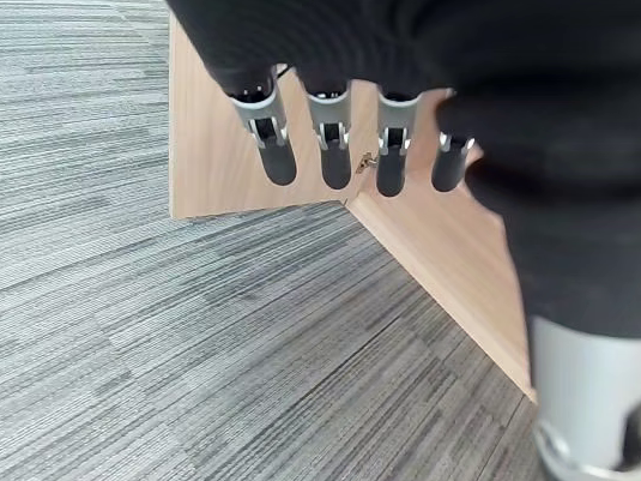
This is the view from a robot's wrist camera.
What depth does the camera see the point at column 514, row 444 at? -> 55.8 cm or so.
Is it the case that the point at column 62, row 263 is closer to the camera than the point at column 125, row 420? (yes/no) -> no
How far does the camera sit from the point at column 209, row 458? -> About 42.3 cm from the camera.
